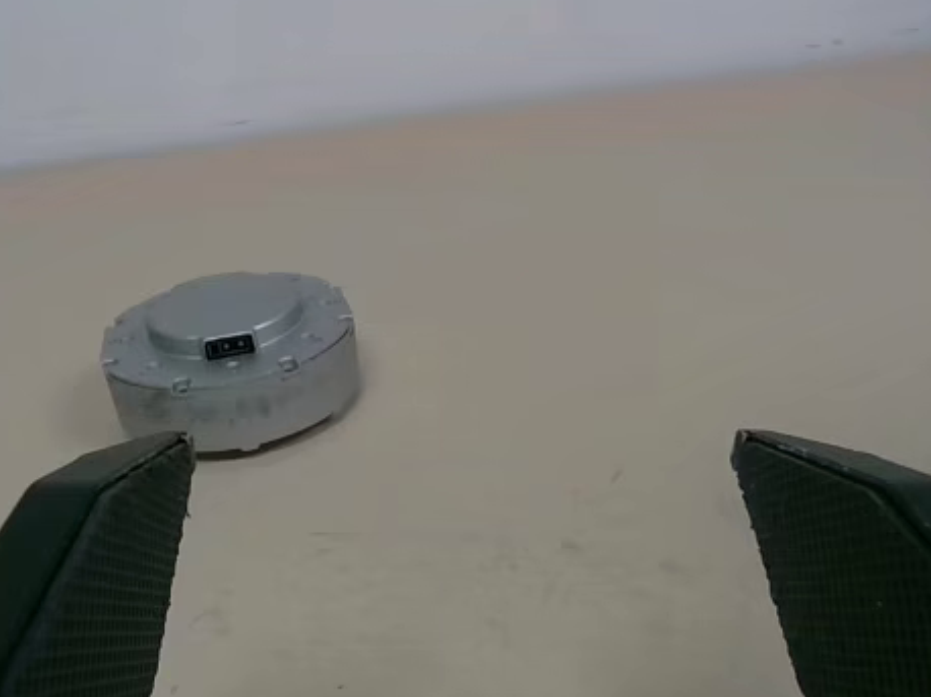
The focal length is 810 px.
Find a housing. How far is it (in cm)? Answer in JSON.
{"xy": [236, 389], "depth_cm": 23.6}
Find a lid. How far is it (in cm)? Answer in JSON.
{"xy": [228, 313], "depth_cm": 25.4}
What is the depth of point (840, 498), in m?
0.079
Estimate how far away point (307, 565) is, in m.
0.210
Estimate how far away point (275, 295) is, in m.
0.265
